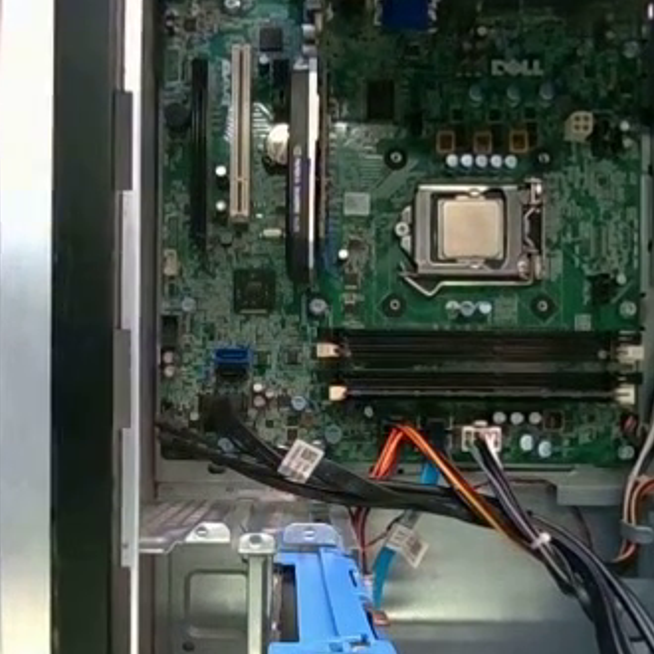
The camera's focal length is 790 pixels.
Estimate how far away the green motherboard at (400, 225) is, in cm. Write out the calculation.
True span ≈ 24.3 cm
Endpoints: (164, 221), (641, 231)
Span in the image = sqrt((641 - 164)^2 + (231 - 221)^2) = 477 px
Depth = focal length * true span / span in the image = 790 * 24.3 / 477 = 40.2 cm
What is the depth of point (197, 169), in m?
0.40
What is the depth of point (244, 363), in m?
0.39
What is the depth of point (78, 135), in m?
0.24
